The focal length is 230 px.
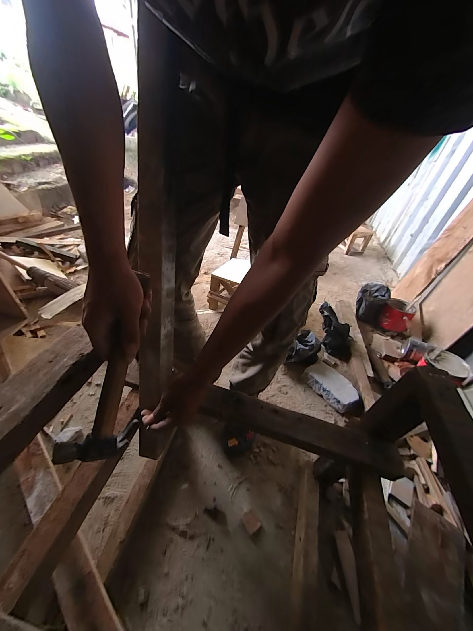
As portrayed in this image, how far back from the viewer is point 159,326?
412mm

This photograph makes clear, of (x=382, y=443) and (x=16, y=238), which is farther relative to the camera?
(x=16, y=238)

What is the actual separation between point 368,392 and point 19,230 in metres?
2.174

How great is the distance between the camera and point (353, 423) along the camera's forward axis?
1.654ft

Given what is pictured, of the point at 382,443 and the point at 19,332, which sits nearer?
the point at 382,443

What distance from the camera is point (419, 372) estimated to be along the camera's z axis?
0.367 metres

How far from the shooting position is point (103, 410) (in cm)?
29.8

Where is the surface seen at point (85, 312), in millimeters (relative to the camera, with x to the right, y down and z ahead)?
(-181, -3, 272)

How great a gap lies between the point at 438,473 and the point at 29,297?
1.797 metres

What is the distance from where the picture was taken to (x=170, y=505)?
24.77 inches

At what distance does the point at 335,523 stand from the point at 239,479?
286 mm

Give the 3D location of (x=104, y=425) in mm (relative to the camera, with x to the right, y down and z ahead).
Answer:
(-171, 142, 296)

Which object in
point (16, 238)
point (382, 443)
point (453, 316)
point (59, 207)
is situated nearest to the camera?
point (382, 443)

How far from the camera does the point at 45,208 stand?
1.990 m

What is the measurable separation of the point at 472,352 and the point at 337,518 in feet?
2.953

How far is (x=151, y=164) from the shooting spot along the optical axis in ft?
1.156

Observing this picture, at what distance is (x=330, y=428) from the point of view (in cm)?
46.3

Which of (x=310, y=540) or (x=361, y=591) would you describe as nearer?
(x=361, y=591)

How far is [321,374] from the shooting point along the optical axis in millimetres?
924

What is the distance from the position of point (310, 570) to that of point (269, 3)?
880 mm

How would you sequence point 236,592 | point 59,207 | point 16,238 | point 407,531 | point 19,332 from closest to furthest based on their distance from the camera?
point 236,592
point 407,531
point 19,332
point 16,238
point 59,207

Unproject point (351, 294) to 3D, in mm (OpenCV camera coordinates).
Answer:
(833, -155, 1646)

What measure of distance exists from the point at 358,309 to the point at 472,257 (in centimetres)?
53.7
